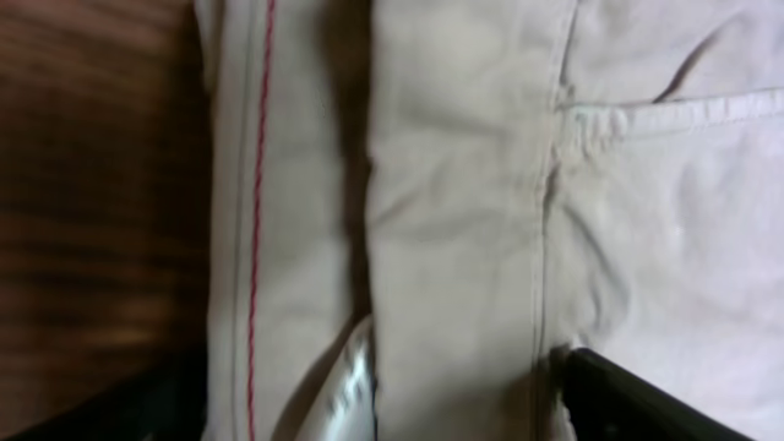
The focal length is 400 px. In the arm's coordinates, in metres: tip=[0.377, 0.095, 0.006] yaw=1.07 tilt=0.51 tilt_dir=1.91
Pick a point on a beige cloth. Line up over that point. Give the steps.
Beige cloth: at (576, 197)
Where the gripper would land: (389, 362)
Error right in the image ≈ 0.054 m
Error up in the image ≈ 0.040 m
Image right, in the arm's axes = (cos(yaw), sin(yaw)) = (cos(1.07), sin(1.07)) = (0.480, 0.877)
Image up, in the arm's axes = (-sin(yaw), cos(yaw)) = (-0.877, 0.480)
Move = error right · image right + error up · image up = 0.054 · (0.480, 0.877) + 0.040 · (-0.877, 0.480) = (-0.009, 0.067) m
Target = tip + move = (0.377, 0.095) + (-0.009, 0.067) = (0.368, 0.162) m
Length of the move = √((-0.009)² + 0.067²) = 0.068 m
Lined up before moving (within 0.02 m)? 0.068 ≥ 0.02, so no
